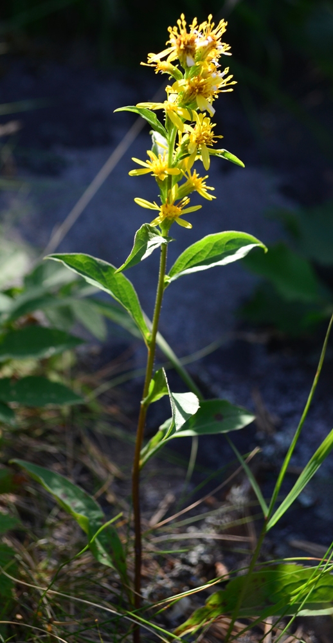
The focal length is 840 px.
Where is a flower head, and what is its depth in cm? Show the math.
Position in the image: (170, 211)
Opposite edges: (135, 202), (198, 209)
Span in the image = √((198 − 135)² + (209 − 202)²) = 63 px
Physical span ≈ 1.7 cm
Distance = focal length × physical span ÷ span in the image = 840 × 1.7 ÷ 63 = 22.7 cm
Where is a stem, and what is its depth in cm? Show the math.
Position in the image: (141, 436)
Opposite edges: (135, 642), (164, 244)
Span in the image = √((164 − 135)² + (642 − 244)²) = 399 px
Physical span ≈ 12.1 cm
Distance = focal length × physical span ÷ span in the image = 840 × 12.1 ÷ 399 = 25.5 cm
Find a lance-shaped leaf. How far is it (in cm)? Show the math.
Position in the image: (81, 514)
Opposite edges: (24, 460), (125, 575)
Span in the image = √((125 − 24)² + (575 − 460)²) = 153 px
Physical span ≈ 4.7 cm
Distance = focal length × physical span ÷ span in the image = 840 × 4.7 ÷ 153 = 25.8 cm
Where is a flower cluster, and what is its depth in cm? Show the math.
Position in the image: (185, 118)
Opposite edges: (166, 230), (208, 16)
Span in the image = √((208 − 166)² + (230 − 16)²) = 218 px
Physical span ≈ 5.9 cm
Distance = focal length × physical span ÷ span in the image = 840 × 5.9 ÷ 218 = 22.7 cm
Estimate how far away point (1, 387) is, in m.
0.29
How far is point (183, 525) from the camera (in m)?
0.32
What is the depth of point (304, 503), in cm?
34.1
